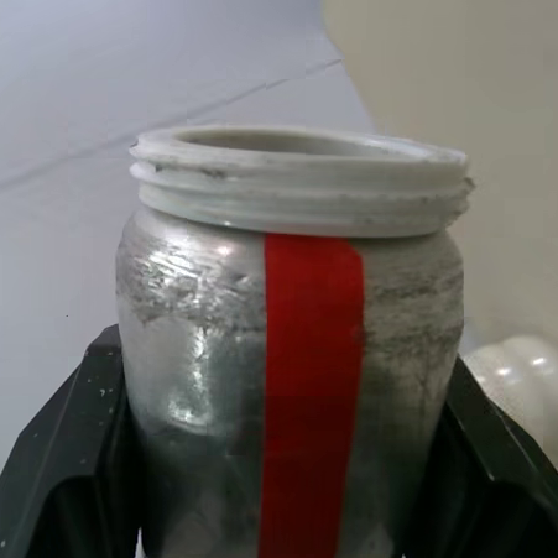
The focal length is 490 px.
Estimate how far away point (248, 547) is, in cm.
6.0
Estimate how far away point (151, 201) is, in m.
0.061
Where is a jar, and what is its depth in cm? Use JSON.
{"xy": [295, 384], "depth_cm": 5.4}
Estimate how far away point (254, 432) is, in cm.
5.5
